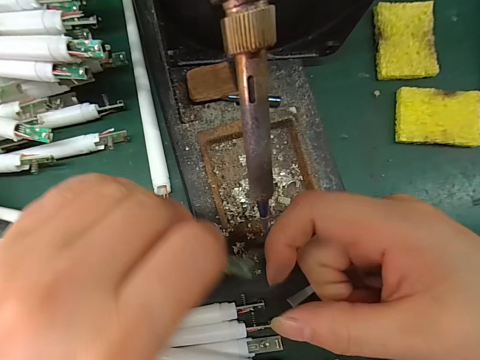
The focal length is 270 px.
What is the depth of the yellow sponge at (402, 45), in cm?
19.3
